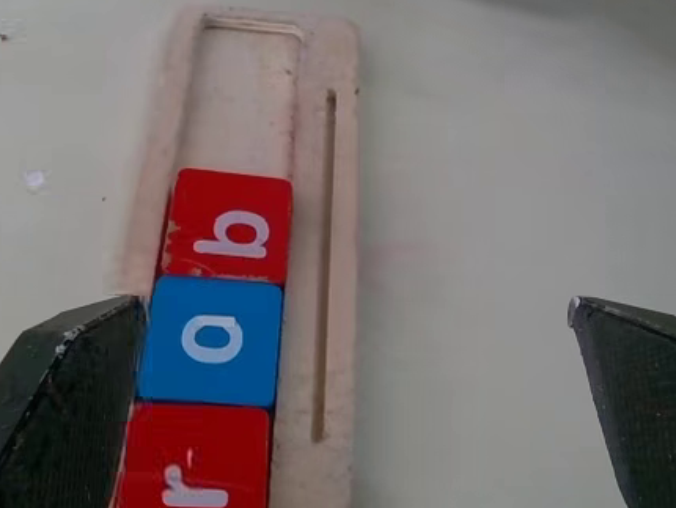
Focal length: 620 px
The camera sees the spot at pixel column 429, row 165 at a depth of 18.2 centimeters.
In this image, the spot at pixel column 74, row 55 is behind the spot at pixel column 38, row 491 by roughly 12.7 centimeters.
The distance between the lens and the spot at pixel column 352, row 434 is 14.0 centimeters.
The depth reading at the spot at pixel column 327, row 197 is 17.4 centimeters.
